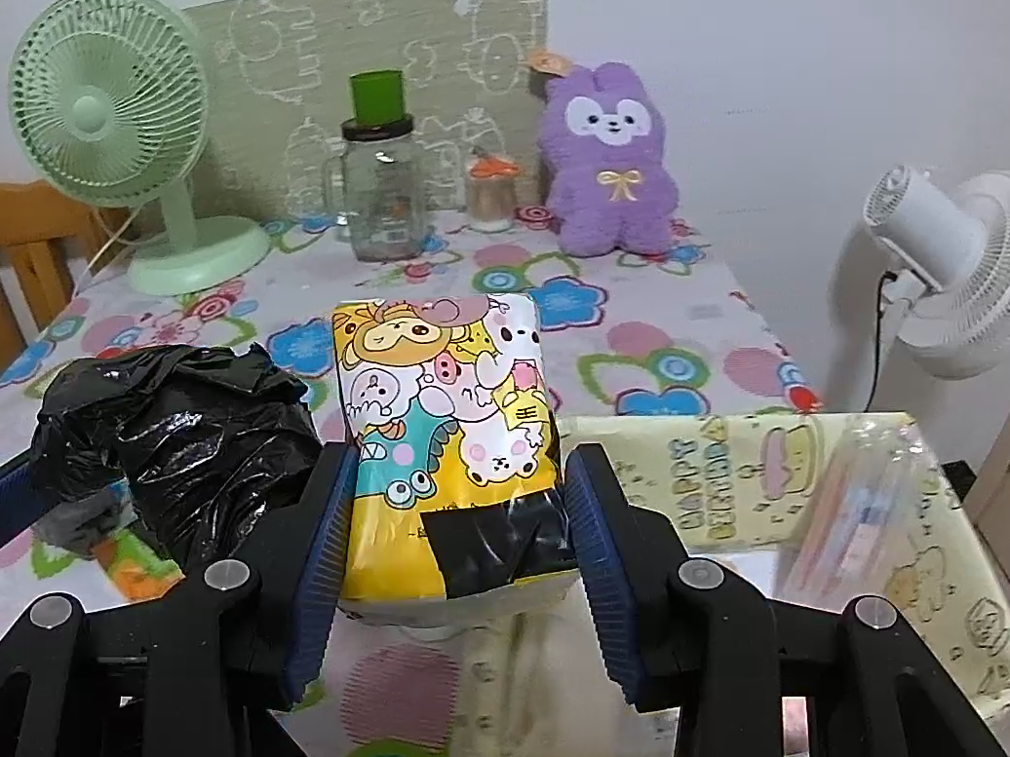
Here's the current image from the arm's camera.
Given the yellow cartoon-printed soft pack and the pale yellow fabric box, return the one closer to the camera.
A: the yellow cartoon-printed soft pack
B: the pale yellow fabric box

A

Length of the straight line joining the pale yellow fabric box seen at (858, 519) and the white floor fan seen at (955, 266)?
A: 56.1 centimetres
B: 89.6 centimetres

A

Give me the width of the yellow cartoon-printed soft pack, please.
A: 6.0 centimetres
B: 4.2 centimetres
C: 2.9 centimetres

B

